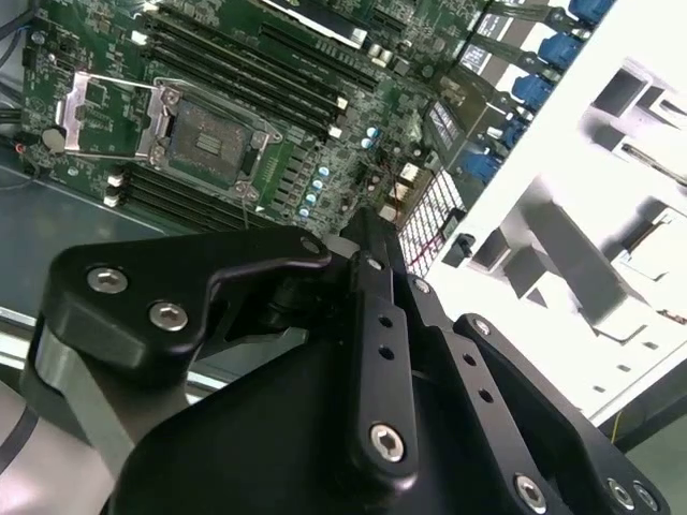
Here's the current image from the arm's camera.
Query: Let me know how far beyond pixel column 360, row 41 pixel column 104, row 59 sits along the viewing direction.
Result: Roughly 71 mm.
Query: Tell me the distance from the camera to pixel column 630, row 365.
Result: Roughly 477 mm.
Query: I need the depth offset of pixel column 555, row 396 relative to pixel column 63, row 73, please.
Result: I'd say -217 mm.
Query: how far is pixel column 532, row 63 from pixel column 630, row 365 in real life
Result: Approximately 425 mm.
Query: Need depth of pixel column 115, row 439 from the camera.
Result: Maybe 63 mm.
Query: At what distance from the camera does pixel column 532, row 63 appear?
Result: I'd say 198 mm.
